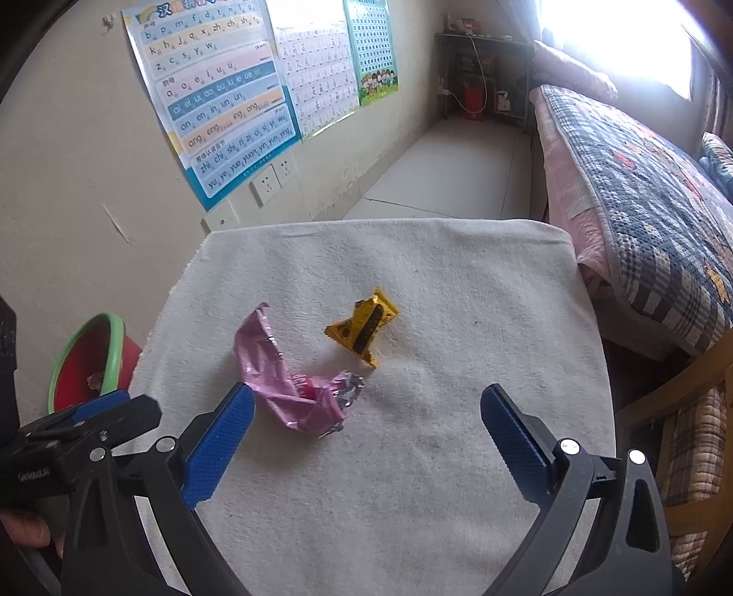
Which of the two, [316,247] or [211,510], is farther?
[316,247]

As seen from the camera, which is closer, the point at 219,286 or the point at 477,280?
the point at 477,280

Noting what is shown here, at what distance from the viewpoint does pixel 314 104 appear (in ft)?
2.389

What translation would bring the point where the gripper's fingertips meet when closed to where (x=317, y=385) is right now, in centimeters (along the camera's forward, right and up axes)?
(8.8, -4.1, -2.4)

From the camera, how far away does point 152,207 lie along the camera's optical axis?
1.441 ft

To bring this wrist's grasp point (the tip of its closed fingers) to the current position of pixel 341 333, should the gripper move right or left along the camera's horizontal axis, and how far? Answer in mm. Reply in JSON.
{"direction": "left", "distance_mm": 22}

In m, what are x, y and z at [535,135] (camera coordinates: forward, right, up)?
(1.368, 1.131, 1.171)

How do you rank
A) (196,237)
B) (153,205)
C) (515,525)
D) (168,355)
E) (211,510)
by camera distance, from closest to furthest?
(515,525)
(211,510)
(168,355)
(153,205)
(196,237)

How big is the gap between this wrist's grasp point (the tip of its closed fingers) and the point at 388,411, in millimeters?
102

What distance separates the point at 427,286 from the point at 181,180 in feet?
1.886

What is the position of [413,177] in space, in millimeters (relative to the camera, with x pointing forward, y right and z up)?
(1240, 224, 635)

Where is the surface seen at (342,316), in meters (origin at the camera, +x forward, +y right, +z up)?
(0.280, -0.025, -0.007)

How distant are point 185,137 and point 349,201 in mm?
760

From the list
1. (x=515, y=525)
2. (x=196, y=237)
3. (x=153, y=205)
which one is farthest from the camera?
(x=196, y=237)

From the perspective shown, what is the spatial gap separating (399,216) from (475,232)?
0.809 meters

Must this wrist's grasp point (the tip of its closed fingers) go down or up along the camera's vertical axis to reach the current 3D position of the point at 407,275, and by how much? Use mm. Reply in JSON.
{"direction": "up", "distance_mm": 73}

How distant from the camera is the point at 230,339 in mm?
281

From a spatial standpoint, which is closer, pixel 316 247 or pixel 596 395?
pixel 596 395

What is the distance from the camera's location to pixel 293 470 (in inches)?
7.80

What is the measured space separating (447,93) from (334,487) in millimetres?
2285

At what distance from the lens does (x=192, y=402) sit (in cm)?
24.1

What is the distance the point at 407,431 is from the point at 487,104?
2.329m

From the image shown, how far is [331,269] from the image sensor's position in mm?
319

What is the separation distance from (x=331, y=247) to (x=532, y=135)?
196.4cm

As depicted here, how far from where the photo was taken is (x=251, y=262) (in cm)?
34.7

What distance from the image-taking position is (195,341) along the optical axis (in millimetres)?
285

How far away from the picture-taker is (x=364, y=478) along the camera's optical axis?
190 millimetres
